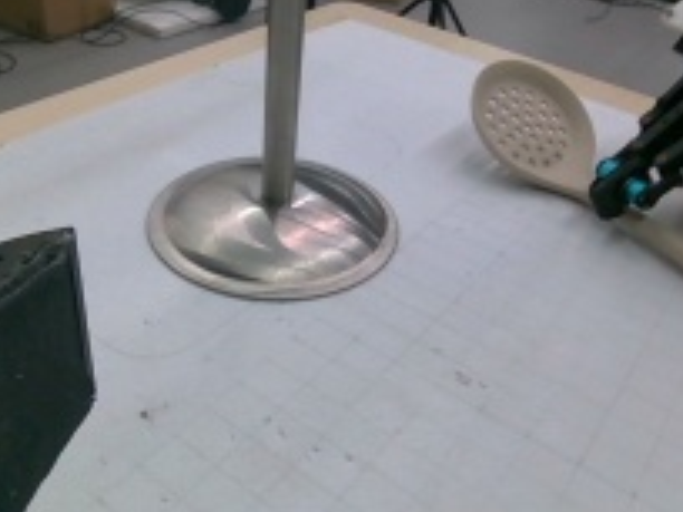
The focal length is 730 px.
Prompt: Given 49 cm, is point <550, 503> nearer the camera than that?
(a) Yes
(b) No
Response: a

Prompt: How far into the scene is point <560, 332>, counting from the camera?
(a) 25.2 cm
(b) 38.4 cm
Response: b

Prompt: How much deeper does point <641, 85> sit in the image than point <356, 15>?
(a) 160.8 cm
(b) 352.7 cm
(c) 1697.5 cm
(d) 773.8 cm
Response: a

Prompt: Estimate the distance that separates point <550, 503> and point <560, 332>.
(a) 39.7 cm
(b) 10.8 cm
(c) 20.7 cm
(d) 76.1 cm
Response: b

